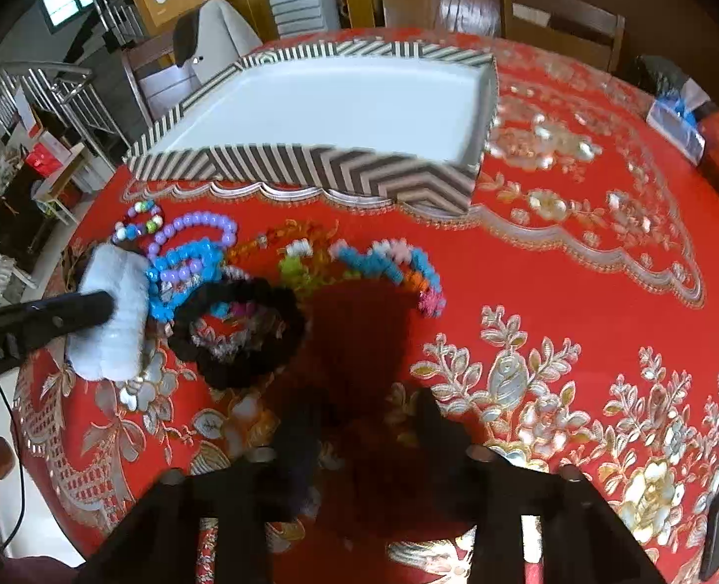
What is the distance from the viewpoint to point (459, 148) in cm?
19.5

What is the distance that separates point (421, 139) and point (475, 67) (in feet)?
0.435

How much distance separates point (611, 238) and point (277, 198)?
0.746 ft

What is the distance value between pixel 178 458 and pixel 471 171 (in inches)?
8.17

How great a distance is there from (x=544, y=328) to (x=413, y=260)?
0.244 feet

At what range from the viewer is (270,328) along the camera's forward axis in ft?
0.479

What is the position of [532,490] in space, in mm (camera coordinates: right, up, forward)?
(45, -51, 58)

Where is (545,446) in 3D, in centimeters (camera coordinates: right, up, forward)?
(8.3, -6.7, 10.5)

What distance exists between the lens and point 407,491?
0.101 m

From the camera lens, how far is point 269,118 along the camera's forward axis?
0.251 meters

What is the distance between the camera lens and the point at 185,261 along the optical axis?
174 mm

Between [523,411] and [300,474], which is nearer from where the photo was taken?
[300,474]

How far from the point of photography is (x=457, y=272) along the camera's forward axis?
0.496 ft

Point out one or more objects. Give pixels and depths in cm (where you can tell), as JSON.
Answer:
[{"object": "red patterned tablecloth", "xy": [583, 265], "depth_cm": 14.4}, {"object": "black scrunchie", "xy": [242, 334], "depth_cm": 13.9}, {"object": "dark red fuzzy scrunchie", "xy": [360, 344]}]

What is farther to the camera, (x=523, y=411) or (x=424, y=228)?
(x=424, y=228)

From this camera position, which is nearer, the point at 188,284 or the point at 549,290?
the point at 549,290

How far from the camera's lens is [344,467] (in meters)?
0.114

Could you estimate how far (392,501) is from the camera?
0.329 feet
